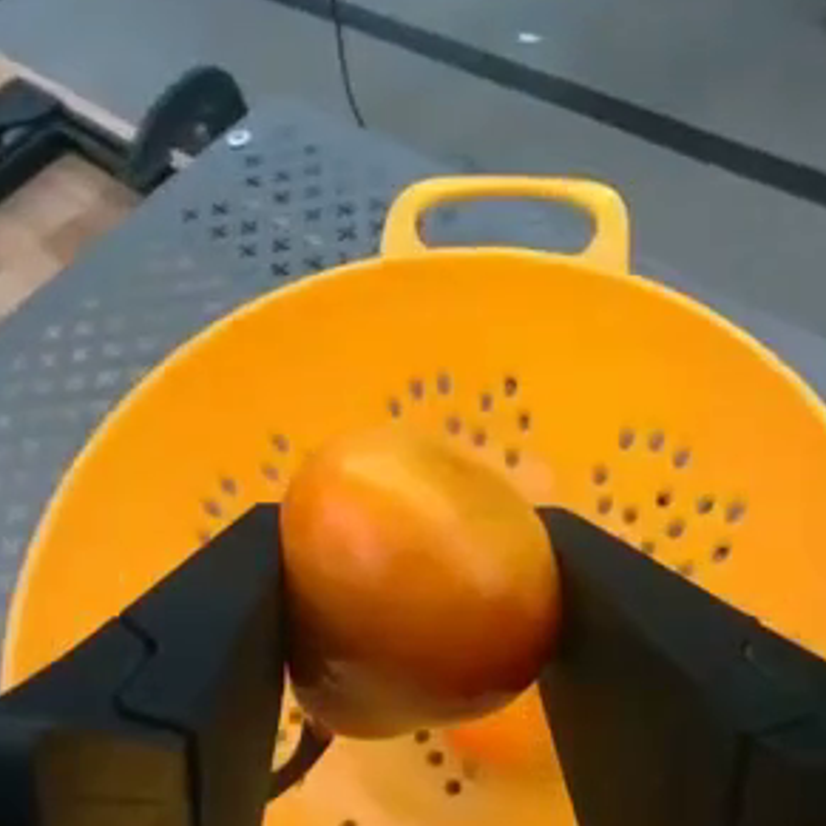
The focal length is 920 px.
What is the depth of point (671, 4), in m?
1.962
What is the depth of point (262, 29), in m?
2.277
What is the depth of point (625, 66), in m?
1.885
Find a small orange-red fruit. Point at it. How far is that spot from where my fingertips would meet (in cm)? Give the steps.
Where the fingertips would meet: at (429, 543), depth ~ 10.9 cm
Small orange-red fruit: at (415, 574), depth ~ 8.4 cm
Ahead = object depth - fingertip depth = 8.4 - 10.9 = -2.5 cm
Right of the fingertips ~ -0.4 cm
Down from the fingertips ~ -0.1 cm
Straight-line distance = sqrt(ahead**2 + right**2 + down**2) = sqrt((-2.5)**2 + (-0.4)**2 + (-0.1)**2) = 2.5 cm
